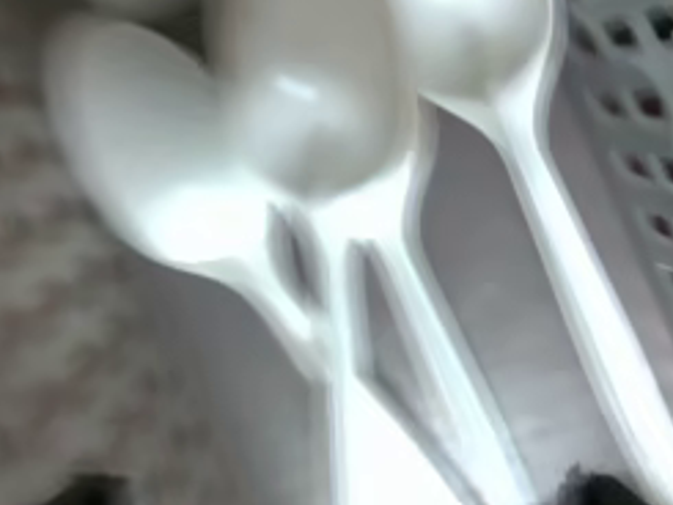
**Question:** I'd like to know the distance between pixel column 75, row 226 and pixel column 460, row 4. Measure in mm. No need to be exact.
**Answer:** Just about 97 mm.

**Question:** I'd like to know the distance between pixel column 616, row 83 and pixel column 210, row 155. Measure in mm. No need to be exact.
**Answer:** Just about 85 mm.

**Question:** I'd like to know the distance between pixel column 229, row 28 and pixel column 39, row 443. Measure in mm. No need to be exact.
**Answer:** Just about 107 mm.

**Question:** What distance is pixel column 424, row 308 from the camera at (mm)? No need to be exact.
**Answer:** It's roughly 201 mm from the lens.

